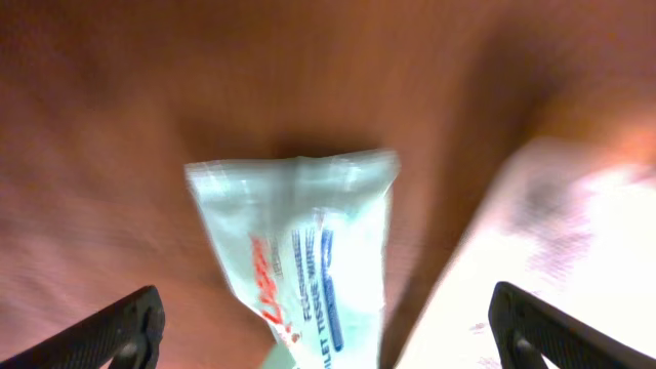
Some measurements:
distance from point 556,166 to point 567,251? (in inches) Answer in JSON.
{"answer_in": 1.3}

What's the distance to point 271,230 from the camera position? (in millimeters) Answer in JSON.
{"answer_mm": 115}

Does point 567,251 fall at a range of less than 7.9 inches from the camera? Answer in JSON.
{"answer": true}

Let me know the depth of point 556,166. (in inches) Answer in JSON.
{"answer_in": 4.9}

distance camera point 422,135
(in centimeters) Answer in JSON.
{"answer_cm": 14.0}

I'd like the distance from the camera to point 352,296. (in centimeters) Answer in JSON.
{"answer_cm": 12.7}

